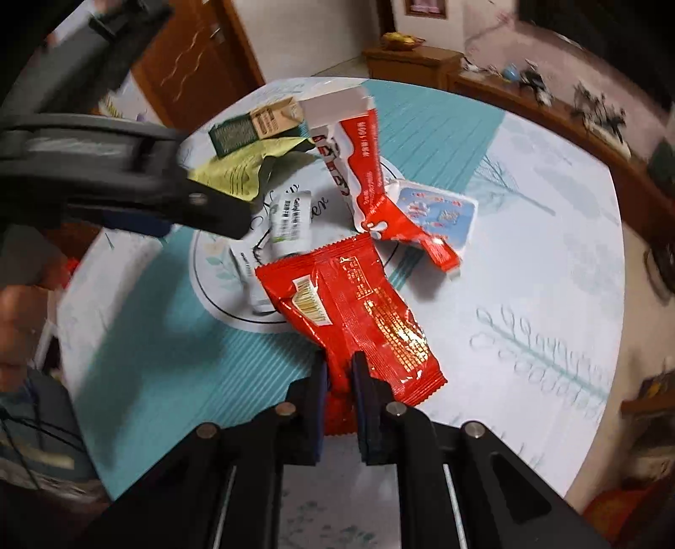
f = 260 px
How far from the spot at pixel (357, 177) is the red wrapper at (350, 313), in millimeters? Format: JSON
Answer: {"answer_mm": 89}
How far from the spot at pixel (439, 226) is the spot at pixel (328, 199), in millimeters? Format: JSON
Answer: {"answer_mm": 92}
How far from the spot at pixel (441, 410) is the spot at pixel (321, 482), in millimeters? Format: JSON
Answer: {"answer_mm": 79}
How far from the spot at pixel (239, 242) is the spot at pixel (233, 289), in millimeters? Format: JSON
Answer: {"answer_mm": 44}
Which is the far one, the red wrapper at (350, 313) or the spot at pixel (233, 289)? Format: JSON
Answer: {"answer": "spot at pixel (233, 289)"}
